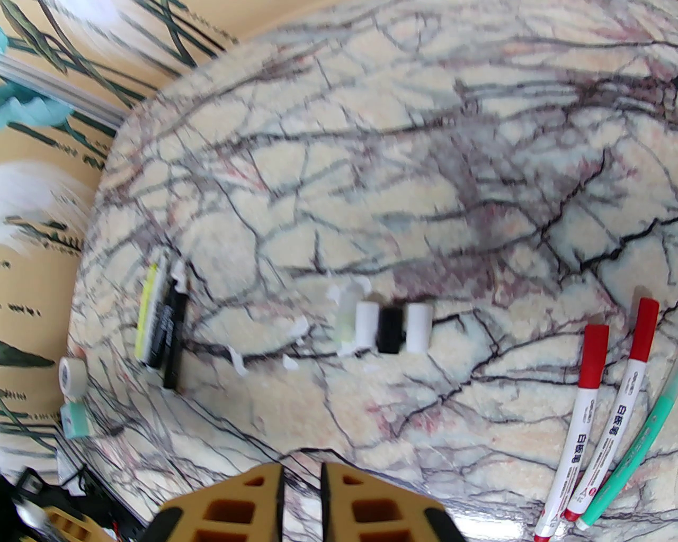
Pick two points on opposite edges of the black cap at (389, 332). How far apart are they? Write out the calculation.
Actual size ≈ 3.1 cm
Endpoints: (389, 353), (390, 306)
Apparent size = √((390 - 389)² + (353 - 306)²) = 47 px
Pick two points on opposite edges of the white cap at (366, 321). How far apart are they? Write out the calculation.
Actual size ≈ 3.2 cm
Endpoints: (364, 348), (368, 301)
Apparent size = √((368 - 364)² + (348 - 301)²) = 47 px
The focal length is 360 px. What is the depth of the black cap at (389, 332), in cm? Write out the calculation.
Distance = focal length · actual size / apparent size = 360 · 3.1 / 47 = 23.7 cm
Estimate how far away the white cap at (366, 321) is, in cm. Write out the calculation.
Distance = focal length · actual size / apparent size = 360 · 3.2 / 47 = 24.5 cm
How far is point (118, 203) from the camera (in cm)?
54.1
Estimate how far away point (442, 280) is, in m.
0.227
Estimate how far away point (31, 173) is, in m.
0.554
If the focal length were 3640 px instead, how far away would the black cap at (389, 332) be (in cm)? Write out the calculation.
Distance = focal length · actual size / apparent size = 3640 · 3.1 / 47 = 240.1 cm
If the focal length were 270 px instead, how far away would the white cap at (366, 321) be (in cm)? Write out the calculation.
Distance = focal length · actual size / apparent size = 270 · 3.2 / 47 = 18.4 cm
